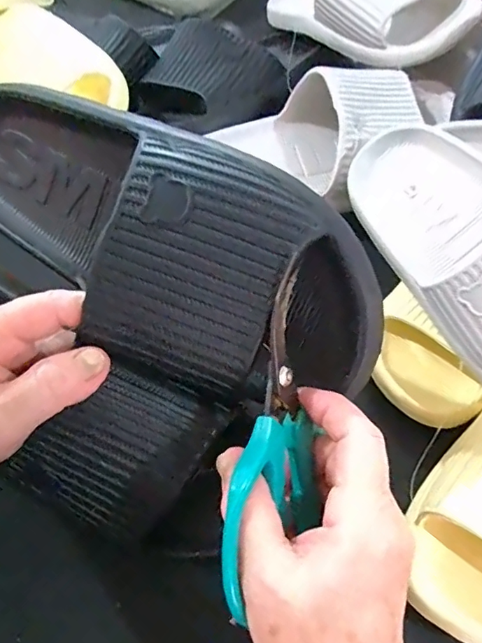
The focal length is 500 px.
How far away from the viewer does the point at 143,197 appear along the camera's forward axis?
21.8 cm

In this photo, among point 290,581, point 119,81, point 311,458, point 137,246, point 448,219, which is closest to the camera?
point 290,581

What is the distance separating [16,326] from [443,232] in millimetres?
285

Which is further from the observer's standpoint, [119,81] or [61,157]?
[119,81]

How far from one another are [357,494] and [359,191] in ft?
0.877

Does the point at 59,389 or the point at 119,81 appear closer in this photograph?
the point at 59,389

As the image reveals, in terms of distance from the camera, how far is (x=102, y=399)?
0.236 m

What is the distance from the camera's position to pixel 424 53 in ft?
1.534

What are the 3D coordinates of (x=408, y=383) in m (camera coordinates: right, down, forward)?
(0.117, 0.043, 0.353)

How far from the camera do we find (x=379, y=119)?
0.431m

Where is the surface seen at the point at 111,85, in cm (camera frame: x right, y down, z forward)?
(-11.0, -19.9, 43.2)

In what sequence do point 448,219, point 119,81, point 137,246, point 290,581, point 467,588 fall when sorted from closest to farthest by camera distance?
point 290,581 < point 137,246 < point 467,588 < point 448,219 < point 119,81

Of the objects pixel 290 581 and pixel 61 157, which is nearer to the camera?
pixel 290 581

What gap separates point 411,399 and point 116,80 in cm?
35.1

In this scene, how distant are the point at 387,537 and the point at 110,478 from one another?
13.5 cm

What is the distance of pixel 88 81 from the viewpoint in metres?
0.417

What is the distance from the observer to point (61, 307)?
22.3cm

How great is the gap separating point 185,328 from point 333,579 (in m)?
0.117

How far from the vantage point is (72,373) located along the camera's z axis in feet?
0.717

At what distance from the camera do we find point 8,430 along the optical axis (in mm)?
216

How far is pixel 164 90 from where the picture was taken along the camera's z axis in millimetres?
495

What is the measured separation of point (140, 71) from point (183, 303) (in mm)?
366

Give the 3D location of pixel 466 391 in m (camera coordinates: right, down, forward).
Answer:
(0.157, 0.049, 0.354)
